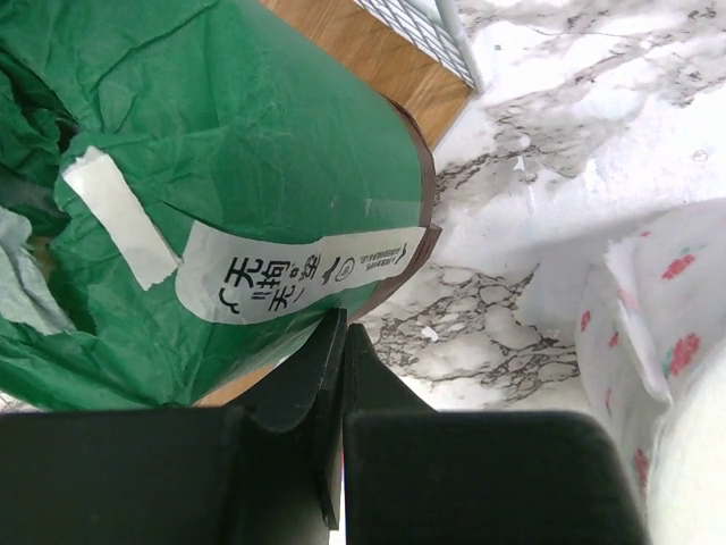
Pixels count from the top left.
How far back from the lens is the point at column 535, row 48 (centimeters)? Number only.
17.9
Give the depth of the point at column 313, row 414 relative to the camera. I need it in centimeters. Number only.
7.3
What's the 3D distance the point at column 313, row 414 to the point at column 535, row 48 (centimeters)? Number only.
17.6
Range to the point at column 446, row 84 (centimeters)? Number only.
18.1
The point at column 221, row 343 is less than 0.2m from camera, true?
yes
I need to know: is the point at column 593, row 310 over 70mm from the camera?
yes
